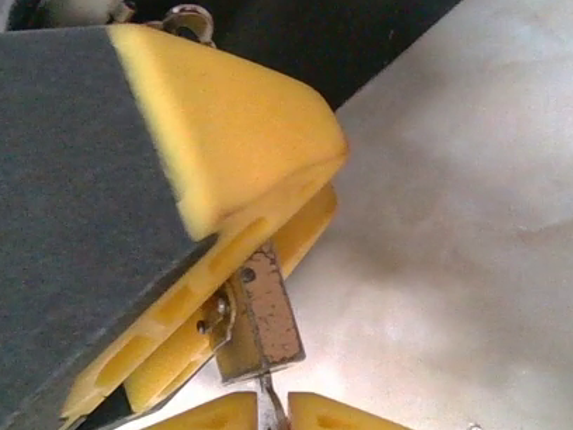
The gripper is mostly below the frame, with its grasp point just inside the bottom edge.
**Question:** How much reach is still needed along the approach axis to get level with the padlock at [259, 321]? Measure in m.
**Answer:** 0.007 m.

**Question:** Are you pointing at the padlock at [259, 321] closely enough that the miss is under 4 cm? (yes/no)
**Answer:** Yes.

